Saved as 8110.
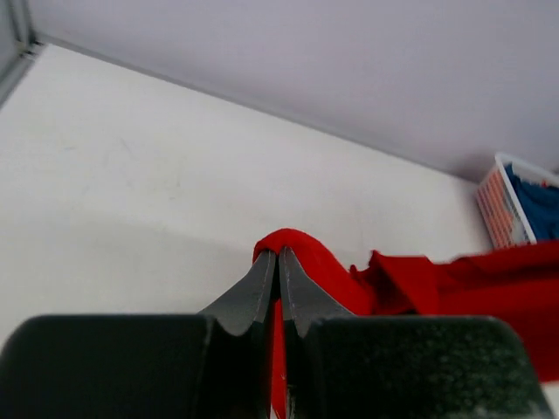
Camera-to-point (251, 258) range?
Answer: 51.6 cm.
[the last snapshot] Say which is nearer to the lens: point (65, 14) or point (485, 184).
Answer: I'd say point (65, 14).
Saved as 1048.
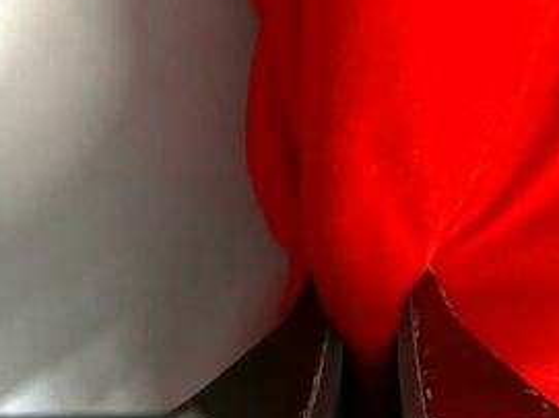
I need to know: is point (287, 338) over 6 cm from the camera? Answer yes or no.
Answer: Yes.
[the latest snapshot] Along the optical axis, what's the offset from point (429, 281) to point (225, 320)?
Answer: Approximately 2.8 cm.
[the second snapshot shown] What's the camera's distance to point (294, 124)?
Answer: Point (294, 124) sits about 12.1 cm away.
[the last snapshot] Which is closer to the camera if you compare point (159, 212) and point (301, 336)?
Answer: Should be point (301, 336).
